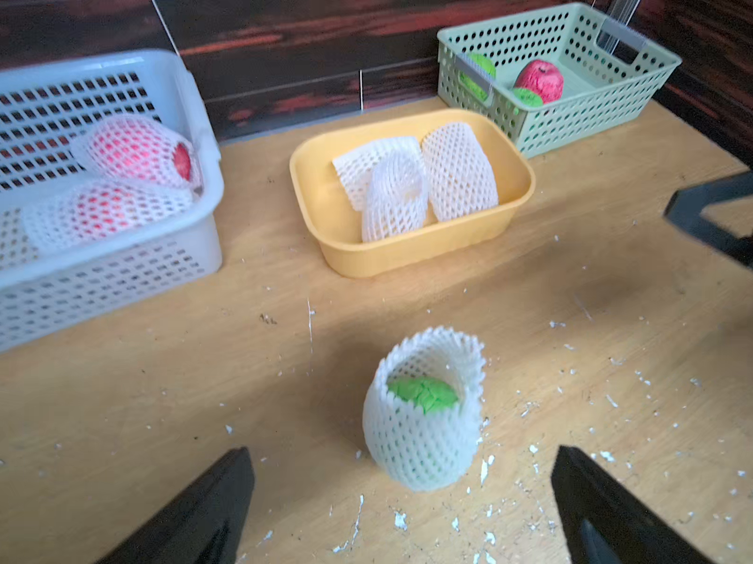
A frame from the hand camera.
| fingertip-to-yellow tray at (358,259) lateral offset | Left by 0.04 m |
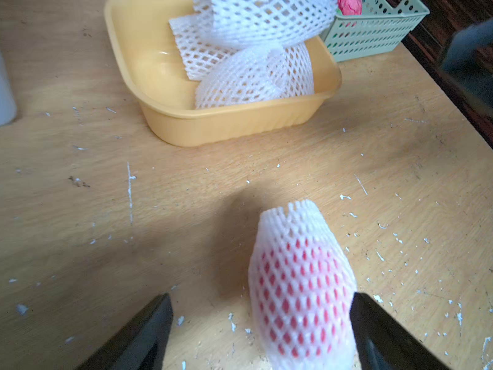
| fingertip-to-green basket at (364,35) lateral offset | Right by 0.18 m |
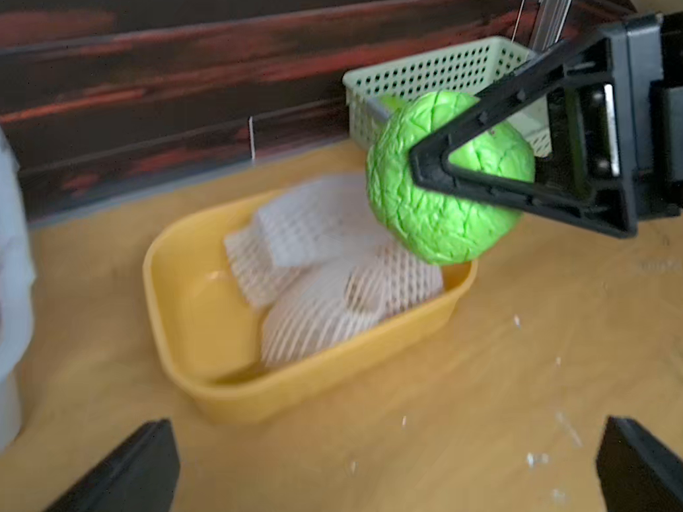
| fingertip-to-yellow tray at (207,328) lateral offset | Left by 0.14 m |
